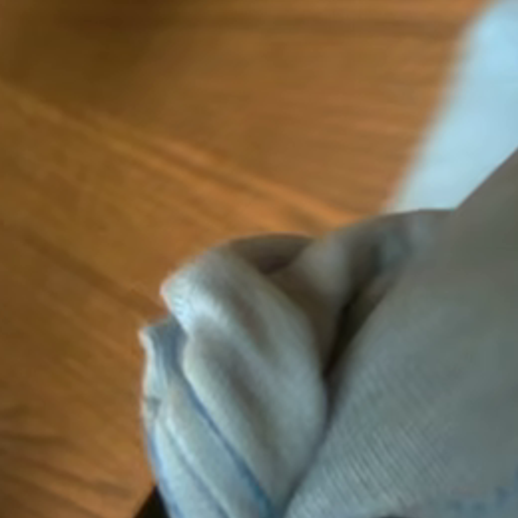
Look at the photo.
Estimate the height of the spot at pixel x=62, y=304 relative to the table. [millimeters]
Its height is 0 millimeters.

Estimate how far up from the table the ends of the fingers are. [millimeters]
The tips are 143 millimeters up.

